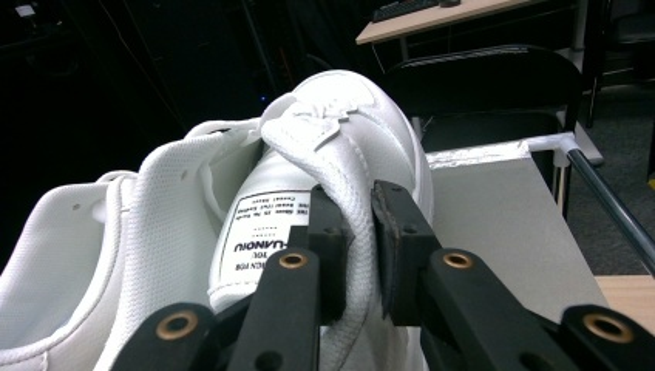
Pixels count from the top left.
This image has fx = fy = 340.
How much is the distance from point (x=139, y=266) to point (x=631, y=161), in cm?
~187.8 cm

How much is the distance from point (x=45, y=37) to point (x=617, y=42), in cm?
~227.5 cm

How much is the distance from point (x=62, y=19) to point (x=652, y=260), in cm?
~157.3 cm

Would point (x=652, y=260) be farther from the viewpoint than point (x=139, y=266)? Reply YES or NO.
YES

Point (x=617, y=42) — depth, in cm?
~149.3 cm

